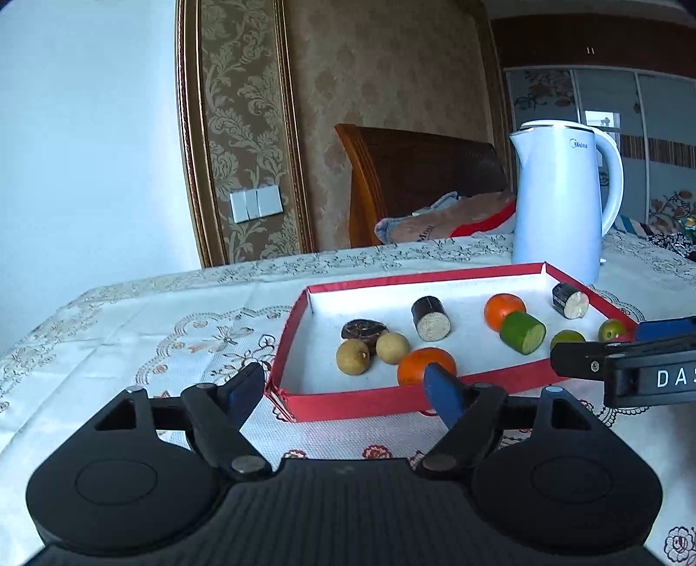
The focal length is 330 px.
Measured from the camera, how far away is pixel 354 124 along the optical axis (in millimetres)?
1221

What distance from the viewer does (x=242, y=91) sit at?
2.757ft

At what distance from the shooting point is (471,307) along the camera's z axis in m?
0.35

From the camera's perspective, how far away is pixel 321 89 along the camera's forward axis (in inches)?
43.60

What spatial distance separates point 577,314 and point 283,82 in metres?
1.08

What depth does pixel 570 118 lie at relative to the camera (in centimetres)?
243.5

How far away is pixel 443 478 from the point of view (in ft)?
0.19

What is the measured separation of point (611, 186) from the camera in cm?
37.7

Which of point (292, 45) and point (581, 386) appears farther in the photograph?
point (292, 45)

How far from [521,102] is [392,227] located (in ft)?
9.80

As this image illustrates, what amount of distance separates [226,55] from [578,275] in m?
1.06

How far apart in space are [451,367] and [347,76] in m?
1.37

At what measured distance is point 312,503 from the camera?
0.159ft

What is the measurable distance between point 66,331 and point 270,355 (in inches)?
16.31

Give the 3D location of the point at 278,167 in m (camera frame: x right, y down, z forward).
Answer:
(-0.217, -0.396, 0.995)

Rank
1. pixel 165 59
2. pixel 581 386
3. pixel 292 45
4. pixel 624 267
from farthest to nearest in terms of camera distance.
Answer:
pixel 292 45
pixel 165 59
pixel 624 267
pixel 581 386

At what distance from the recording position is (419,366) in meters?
0.22

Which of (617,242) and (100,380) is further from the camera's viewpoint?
(617,242)

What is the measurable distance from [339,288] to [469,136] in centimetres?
225.0

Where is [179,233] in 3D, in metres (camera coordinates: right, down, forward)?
(-0.468, -0.158, 0.829)

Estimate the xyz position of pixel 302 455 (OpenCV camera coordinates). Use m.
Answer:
(-0.028, 0.108, 0.192)

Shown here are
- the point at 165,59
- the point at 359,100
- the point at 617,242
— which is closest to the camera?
the point at 617,242

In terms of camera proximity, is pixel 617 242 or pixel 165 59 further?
pixel 165 59
